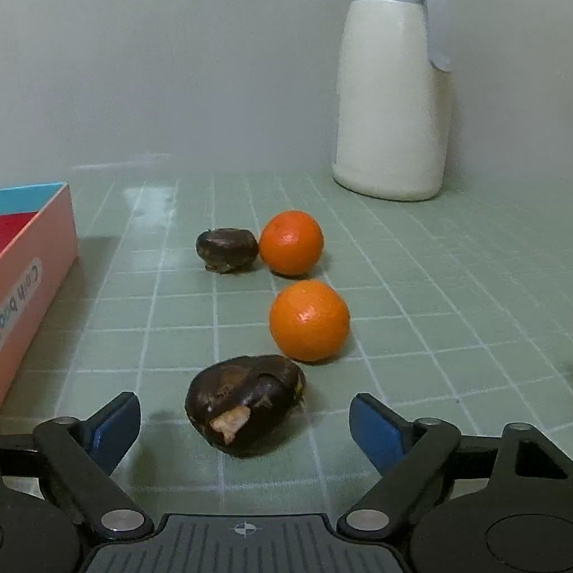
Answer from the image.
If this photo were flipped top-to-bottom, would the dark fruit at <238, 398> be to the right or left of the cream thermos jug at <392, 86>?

Left.

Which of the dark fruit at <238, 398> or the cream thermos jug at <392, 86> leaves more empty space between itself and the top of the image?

The dark fruit.

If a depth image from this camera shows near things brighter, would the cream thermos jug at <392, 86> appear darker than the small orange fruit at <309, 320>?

Yes.

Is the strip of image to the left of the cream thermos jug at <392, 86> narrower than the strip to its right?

No.

